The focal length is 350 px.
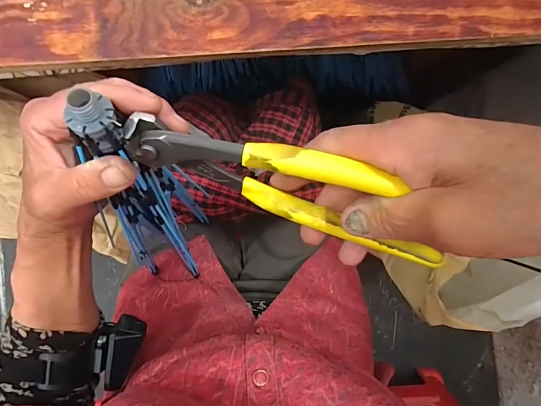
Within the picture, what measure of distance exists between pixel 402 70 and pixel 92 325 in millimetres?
897

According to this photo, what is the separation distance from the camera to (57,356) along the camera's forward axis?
0.299m

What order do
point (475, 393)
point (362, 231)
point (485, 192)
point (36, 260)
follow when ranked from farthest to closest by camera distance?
point (475, 393)
point (36, 260)
point (362, 231)
point (485, 192)

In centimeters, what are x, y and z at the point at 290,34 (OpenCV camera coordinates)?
(1.9, -15.8, 33.3)

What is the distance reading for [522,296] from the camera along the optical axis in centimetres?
44.8

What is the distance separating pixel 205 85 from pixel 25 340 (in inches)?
28.17

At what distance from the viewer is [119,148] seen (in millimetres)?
198

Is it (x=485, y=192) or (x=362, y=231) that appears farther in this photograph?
(x=362, y=231)

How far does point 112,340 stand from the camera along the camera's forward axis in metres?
0.322

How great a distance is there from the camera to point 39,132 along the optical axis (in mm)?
212

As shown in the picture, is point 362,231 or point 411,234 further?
point 362,231

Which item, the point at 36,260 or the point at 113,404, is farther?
the point at 36,260

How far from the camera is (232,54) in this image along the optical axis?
33.3cm

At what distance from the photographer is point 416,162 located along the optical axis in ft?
0.504

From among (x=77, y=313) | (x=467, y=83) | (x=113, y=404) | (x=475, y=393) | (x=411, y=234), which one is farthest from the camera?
(x=475, y=393)

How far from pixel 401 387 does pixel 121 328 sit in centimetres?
96.9

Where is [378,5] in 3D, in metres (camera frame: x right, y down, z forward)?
(0.104, -0.190, 0.342)

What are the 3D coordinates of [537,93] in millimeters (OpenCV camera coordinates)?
(624, -255, 828)

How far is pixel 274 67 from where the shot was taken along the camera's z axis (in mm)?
863

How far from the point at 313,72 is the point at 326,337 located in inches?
27.82

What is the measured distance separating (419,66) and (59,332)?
950mm

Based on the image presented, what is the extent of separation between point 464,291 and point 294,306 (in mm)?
353

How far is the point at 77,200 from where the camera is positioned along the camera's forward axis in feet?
0.664
